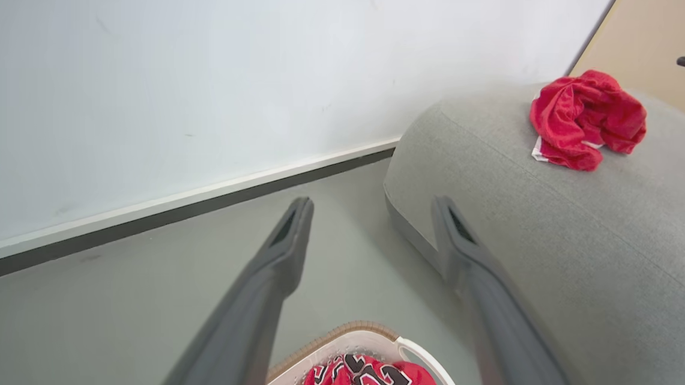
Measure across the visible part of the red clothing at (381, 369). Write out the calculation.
Real size ≈ 14.5 cm
Edge pixels: (311, 369), (425, 369)
Apparent size = 425 - 311 = 114 px
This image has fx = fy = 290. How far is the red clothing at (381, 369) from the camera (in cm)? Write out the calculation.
Depth = focal length · real size / apparent size = 290 · 14.5 / 114 = 36.9 cm
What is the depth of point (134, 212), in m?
0.519
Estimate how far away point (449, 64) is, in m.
0.842
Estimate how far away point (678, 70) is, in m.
1.100
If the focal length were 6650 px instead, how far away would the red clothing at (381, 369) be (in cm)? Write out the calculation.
Depth = focal length · real size / apparent size = 6650 · 14.5 / 114 = 845.8 cm
